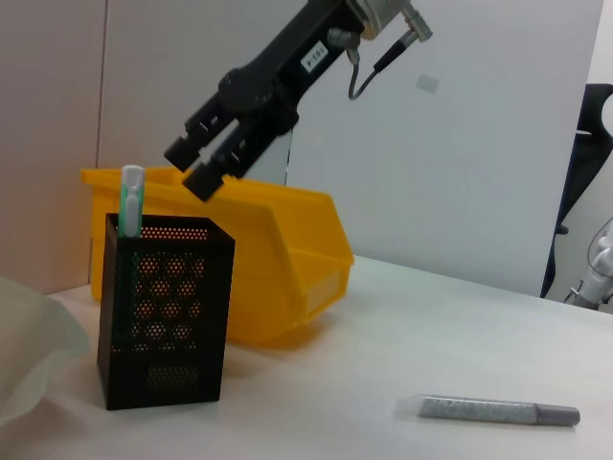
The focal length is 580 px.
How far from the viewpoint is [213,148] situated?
2.403ft

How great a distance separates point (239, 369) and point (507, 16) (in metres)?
0.612

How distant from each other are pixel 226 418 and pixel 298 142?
0.602 metres

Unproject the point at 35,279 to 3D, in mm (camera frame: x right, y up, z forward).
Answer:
(-236, -42, 526)

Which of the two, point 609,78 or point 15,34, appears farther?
point 609,78

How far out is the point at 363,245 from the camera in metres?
0.895

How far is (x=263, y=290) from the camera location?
0.465 meters

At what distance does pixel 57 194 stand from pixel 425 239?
52.3 centimetres

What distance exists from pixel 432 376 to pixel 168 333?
226 mm

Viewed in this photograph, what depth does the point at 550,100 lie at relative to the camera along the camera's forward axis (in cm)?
78.0

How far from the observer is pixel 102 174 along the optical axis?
49.7 cm

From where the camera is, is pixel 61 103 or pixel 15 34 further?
pixel 61 103

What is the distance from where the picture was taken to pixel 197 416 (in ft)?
1.202

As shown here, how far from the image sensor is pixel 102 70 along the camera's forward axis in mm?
549

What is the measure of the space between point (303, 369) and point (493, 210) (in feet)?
1.562

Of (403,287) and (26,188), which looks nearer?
(26,188)

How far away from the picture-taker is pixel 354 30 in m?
0.374

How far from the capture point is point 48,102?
50.2cm

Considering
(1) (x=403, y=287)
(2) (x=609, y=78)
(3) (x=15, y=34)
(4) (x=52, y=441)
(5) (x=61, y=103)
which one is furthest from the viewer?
(2) (x=609, y=78)

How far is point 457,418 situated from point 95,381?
0.811 ft

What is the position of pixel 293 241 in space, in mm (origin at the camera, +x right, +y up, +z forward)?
(-6, -8, 580)

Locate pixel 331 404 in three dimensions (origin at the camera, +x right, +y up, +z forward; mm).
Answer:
(22, -119, 404)

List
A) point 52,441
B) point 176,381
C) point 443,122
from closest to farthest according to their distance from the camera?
point 52,441
point 176,381
point 443,122
